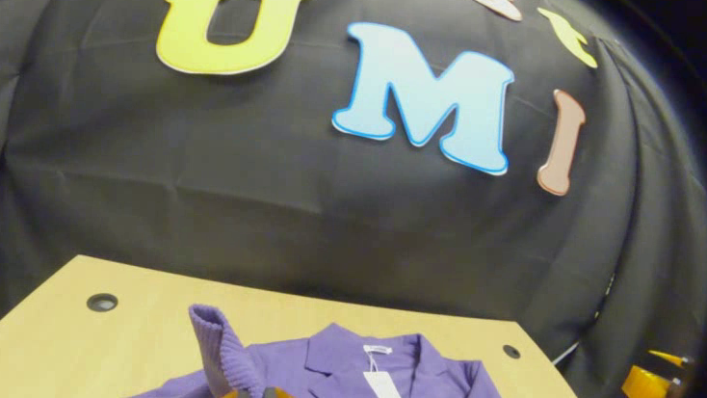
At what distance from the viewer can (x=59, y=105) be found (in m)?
0.486

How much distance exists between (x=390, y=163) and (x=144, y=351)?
1.909 ft

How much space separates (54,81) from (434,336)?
121.2 cm

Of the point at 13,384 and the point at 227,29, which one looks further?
the point at 227,29

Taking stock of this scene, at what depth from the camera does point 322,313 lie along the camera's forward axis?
0.562 meters

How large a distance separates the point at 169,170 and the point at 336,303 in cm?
48.7

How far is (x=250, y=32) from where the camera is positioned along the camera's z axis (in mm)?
586

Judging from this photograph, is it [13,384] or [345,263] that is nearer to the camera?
[13,384]

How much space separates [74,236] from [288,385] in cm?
67.8

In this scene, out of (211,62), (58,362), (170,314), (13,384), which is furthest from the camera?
(211,62)

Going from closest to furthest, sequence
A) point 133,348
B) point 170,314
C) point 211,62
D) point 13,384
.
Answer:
point 13,384 < point 133,348 < point 170,314 < point 211,62

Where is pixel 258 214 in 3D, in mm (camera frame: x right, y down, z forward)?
(-191, 34, 595)

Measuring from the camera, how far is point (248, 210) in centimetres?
59.0

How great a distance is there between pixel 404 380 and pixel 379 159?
0.465 metres

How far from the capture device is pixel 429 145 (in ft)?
2.108

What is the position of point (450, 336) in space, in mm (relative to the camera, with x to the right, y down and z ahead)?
(243, 329, 611)

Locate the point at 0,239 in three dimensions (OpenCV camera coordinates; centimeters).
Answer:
(-106.2, 6.4, 45.4)

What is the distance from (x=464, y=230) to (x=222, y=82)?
644 mm

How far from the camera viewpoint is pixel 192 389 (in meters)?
0.246

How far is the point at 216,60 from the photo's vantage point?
1.873ft

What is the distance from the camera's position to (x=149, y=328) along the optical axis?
0.340 meters

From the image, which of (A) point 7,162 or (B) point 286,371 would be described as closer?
(B) point 286,371

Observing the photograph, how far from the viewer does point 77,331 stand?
0.259m
